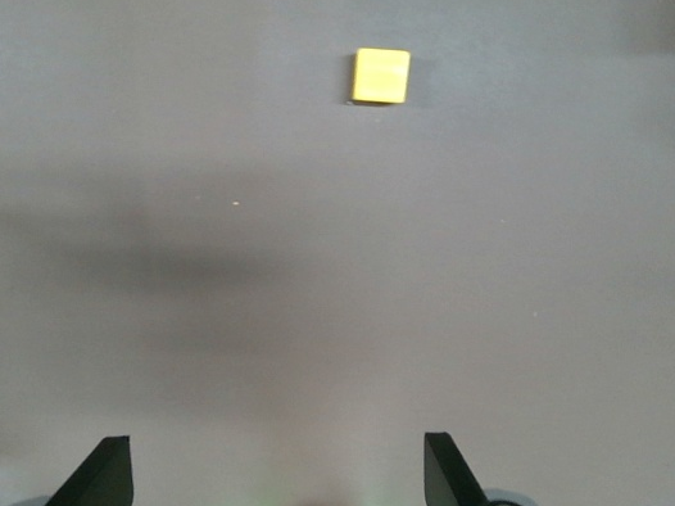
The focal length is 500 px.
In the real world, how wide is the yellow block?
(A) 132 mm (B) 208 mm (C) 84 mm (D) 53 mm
(D) 53 mm

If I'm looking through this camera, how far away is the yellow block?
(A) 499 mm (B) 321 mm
(A) 499 mm

